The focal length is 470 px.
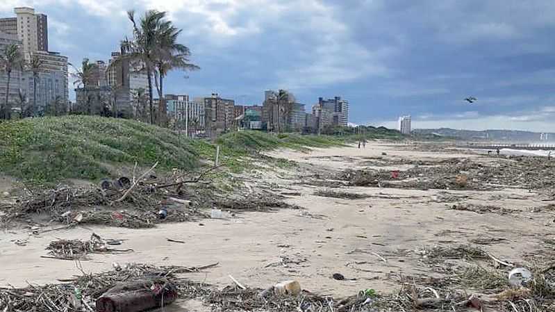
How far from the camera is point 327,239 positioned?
326 inches

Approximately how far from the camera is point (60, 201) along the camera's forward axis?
9.12m

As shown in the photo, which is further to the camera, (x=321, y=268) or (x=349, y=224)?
(x=349, y=224)

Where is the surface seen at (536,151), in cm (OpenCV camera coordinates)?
(3386, -54, 6103)

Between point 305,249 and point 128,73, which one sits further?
point 128,73

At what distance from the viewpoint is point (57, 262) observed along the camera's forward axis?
604cm

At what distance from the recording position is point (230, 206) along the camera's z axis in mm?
11297

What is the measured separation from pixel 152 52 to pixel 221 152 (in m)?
10.2

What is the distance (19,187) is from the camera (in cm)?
1109

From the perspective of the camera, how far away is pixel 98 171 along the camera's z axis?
13.1 meters

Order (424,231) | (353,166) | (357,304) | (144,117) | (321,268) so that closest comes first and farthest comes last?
(357,304) → (321,268) → (424,231) → (353,166) → (144,117)

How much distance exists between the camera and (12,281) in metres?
5.11

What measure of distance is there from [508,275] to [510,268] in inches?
28.9

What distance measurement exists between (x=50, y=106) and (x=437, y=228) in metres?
61.7

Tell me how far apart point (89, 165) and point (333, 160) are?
2474 cm

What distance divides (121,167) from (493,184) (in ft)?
48.6

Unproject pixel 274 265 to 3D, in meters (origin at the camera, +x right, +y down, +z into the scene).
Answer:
(-0.04, 1.45, 6.16)

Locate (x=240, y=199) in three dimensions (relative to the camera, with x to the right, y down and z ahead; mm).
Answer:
(-971, 1154, 12312)

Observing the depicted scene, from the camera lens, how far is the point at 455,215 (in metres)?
11.3

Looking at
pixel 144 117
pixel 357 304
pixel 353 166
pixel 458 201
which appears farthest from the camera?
pixel 144 117

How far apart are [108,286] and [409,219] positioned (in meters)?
7.65

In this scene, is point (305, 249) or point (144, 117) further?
point (144, 117)

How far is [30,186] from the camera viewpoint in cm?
1119
